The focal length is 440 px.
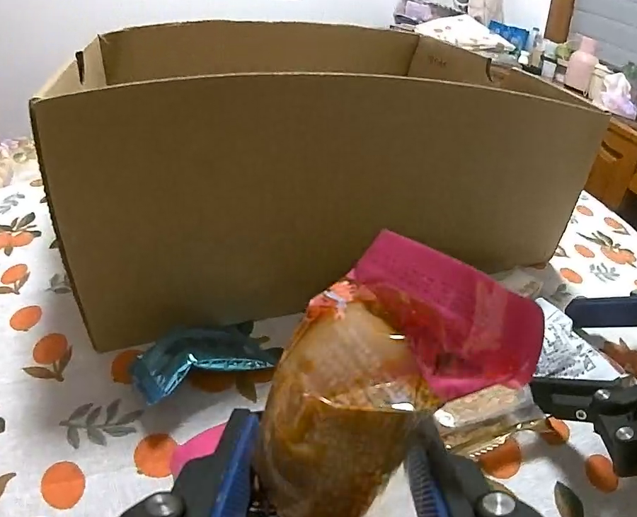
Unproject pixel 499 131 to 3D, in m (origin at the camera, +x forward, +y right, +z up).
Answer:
(0.197, 0.088, 0.065)

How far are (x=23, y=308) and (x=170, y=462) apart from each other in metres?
0.14

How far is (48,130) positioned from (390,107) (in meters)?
0.13

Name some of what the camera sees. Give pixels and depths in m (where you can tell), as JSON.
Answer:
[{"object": "open cardboard box", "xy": [309, 179], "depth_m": 0.177}, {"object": "pink-topped clear snack packet", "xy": [409, 300]}, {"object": "cluttered desk", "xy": [585, 59], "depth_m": 1.384}, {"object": "teal packet", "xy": [190, 363], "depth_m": 0.163}]

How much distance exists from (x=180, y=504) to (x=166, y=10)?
83.39 inches

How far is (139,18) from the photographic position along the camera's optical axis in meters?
1.65

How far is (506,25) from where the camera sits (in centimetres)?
175.9

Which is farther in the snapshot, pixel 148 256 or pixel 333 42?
pixel 333 42

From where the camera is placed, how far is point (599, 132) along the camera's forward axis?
8.96 inches

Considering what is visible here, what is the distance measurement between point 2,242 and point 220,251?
206 mm

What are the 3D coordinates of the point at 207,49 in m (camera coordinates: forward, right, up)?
(0.334, -0.095, 0.180)

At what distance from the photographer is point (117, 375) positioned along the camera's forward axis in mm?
181

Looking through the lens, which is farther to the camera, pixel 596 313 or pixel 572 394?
pixel 596 313

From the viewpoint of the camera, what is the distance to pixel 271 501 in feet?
0.30

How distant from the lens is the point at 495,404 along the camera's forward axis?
0.560ft

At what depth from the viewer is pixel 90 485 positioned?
0.442 feet

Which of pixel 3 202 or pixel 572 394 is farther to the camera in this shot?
pixel 3 202

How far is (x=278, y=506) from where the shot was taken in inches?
3.56
